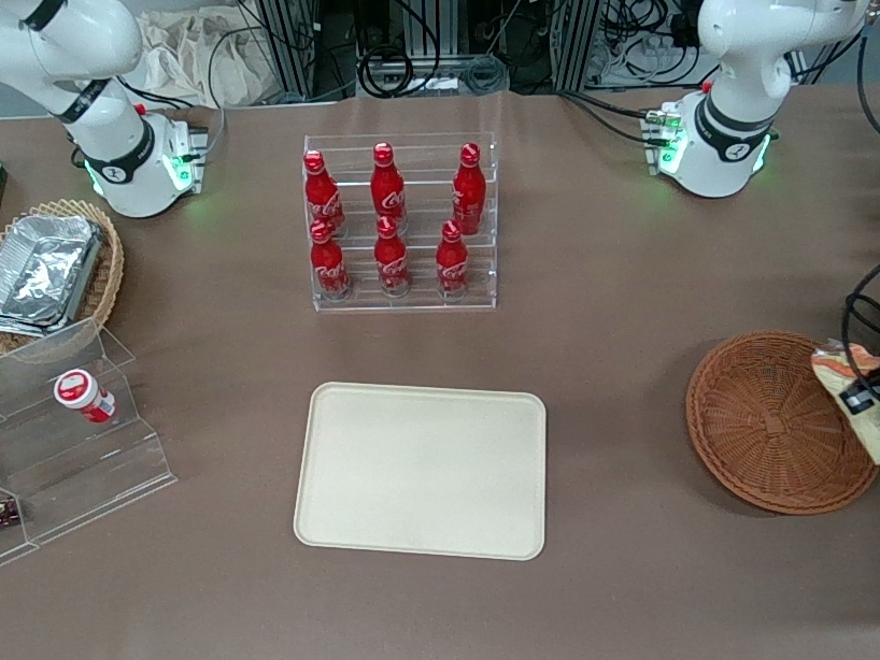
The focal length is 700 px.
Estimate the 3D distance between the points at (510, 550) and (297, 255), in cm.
62.7
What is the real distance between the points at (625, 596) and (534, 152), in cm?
79.7
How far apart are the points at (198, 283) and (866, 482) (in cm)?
110.0
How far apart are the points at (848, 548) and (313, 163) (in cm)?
95.2
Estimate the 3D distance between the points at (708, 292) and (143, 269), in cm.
98.2
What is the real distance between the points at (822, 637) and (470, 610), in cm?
48.8
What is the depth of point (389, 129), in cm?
133.2
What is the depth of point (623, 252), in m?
1.217
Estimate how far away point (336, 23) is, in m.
2.469
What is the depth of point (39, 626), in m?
1.025
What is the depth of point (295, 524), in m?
1.061
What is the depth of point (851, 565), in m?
1.009
